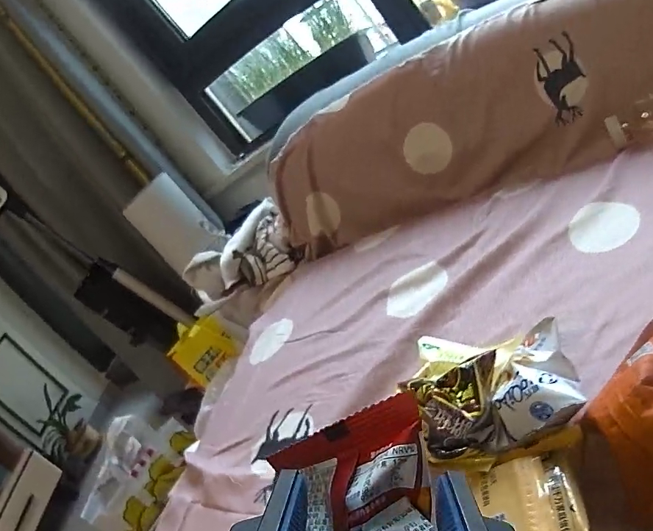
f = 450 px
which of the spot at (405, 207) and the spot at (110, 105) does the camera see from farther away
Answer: spot at (110, 105)
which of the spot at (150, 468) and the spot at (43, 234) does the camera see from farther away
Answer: spot at (43, 234)
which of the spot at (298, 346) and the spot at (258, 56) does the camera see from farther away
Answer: spot at (258, 56)
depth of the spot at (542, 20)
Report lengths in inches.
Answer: 18.6
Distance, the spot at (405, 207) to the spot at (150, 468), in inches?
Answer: 27.7
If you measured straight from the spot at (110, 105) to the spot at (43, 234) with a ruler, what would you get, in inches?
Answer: 20.4
